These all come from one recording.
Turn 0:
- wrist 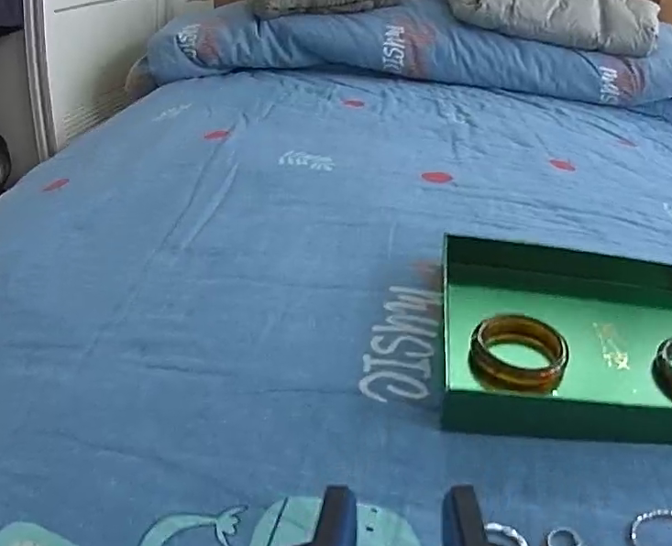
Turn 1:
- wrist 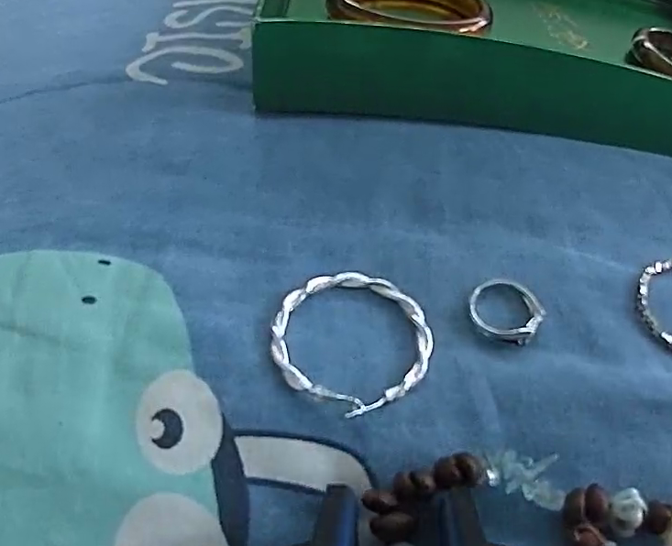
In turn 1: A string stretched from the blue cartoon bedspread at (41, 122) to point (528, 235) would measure 18.1 cm.
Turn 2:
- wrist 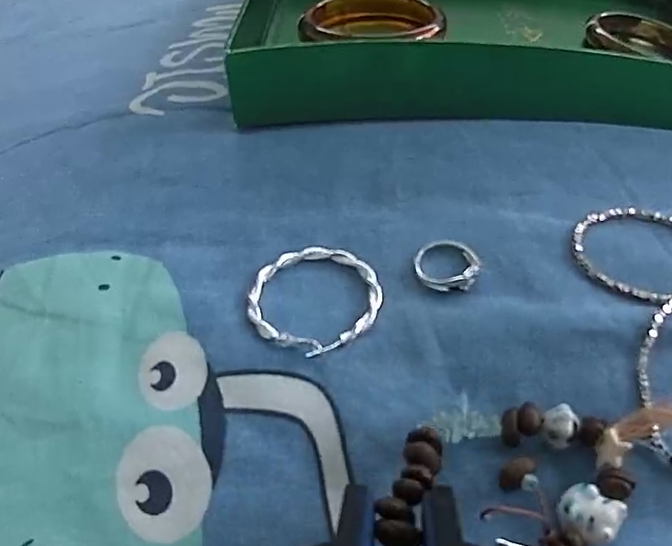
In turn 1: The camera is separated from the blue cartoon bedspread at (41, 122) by 19.2 cm.
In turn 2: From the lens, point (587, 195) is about 19.0 cm away.
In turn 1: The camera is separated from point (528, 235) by 16.3 cm.
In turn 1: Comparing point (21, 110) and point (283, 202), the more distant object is point (21, 110).
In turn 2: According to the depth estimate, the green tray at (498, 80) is 21.0 cm from the camera.
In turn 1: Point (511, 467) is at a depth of 12.0 cm.
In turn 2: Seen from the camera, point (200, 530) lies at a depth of 12.6 cm.
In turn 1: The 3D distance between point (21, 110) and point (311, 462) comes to 18.4 cm.
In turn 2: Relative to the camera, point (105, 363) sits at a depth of 15.9 cm.
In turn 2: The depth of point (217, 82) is 25.8 cm.
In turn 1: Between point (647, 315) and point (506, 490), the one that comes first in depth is point (506, 490).
